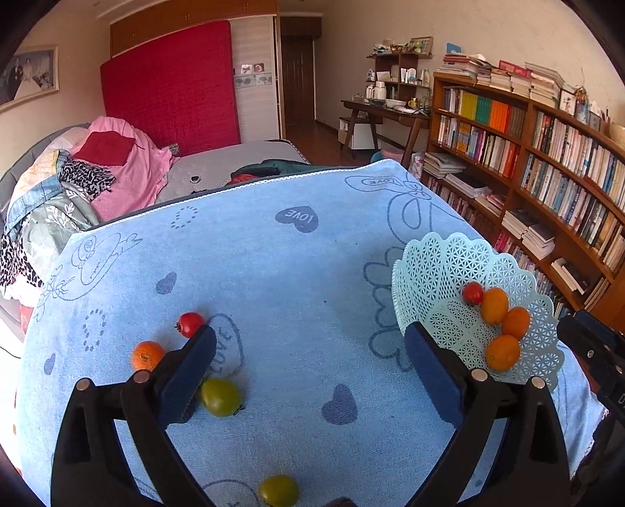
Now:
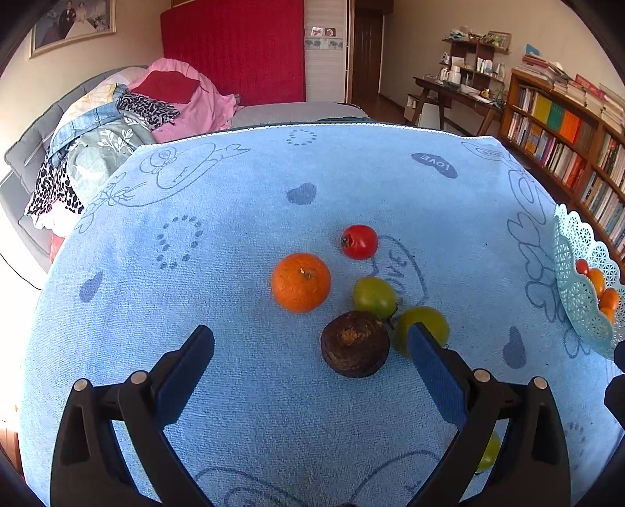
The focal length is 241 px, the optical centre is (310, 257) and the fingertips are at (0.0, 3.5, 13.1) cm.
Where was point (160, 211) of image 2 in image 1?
[83, 305]
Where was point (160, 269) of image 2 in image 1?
[85, 351]
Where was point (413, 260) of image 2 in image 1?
[237, 333]
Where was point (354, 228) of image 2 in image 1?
[184, 316]
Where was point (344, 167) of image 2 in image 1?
[206, 247]
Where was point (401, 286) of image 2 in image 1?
[223, 357]
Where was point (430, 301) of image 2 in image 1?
[244, 368]
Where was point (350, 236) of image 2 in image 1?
[179, 324]
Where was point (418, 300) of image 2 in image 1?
[234, 368]
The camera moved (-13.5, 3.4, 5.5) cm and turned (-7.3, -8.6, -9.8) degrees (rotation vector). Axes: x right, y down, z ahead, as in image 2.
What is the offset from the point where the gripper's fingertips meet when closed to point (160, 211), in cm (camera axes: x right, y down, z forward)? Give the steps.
Match in image 1: (83, 305)
Lens distortion: too large to triangulate
Estimated depth ≈ 22.6 cm
Right of the camera ≈ -16.5 cm
Down from the camera ≈ -5.1 cm
Offset = (right, down, depth) - fingertips = (-16.5, -5.1, 22.6) - (0.0, 3.5, 13.1) = (-16.5, -8.6, 9.5) cm
Between the fingers? no
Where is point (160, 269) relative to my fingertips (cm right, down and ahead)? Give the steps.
Match in image 1: (85, 351)
Lens distortion: too large to triangulate
Estimated depth ≈ 17.8 cm
Right of the camera ≈ -12.8 cm
Down from the camera ≈ 1.0 cm
Offset = (right, down, depth) - fingertips = (-12.8, 1.0, 17.8) - (0.0, 3.5, 13.1) = (-12.8, -2.5, 4.7) cm
Between the fingers? no
